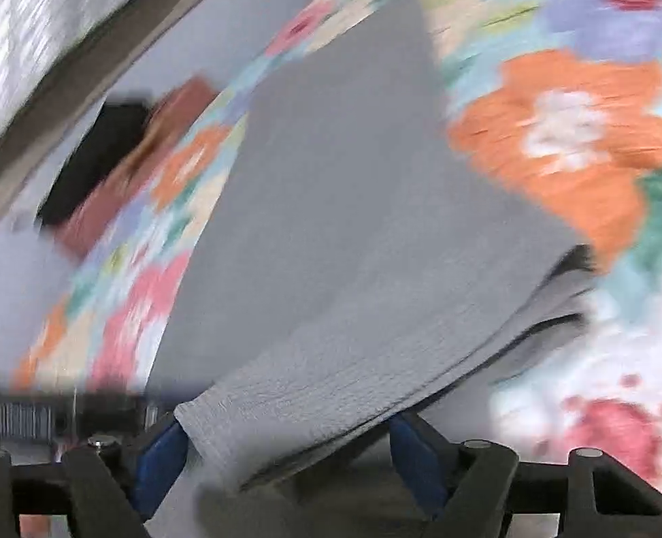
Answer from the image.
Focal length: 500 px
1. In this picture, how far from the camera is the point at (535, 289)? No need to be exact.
roughly 16cm
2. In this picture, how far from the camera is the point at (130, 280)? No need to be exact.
roughly 54cm
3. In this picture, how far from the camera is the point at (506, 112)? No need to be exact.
roughly 27cm
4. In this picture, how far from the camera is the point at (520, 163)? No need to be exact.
roughly 24cm
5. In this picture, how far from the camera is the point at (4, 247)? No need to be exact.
roughly 97cm
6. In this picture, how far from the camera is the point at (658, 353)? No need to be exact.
roughly 14cm
